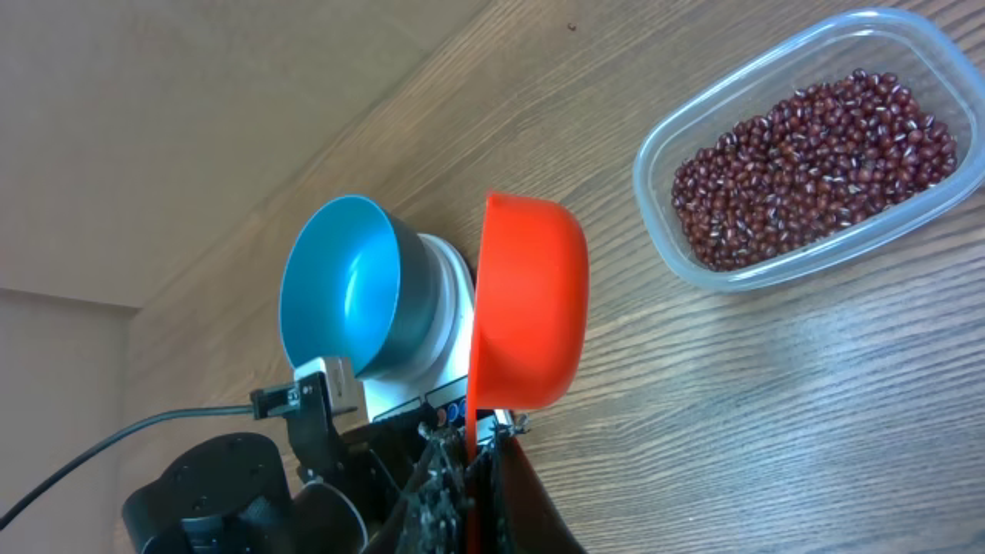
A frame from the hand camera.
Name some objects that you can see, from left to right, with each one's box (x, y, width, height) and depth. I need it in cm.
1. blue plastic bowl: [279, 195, 160, 184]; 49.8 cm
2. white kitchen scale: [362, 234, 151, 208]; 44.3 cm
3. clear plastic container: [634, 8, 351, 283]; 23.5 cm
4. red bean: [671, 69, 286, 202]; 27.4 cm

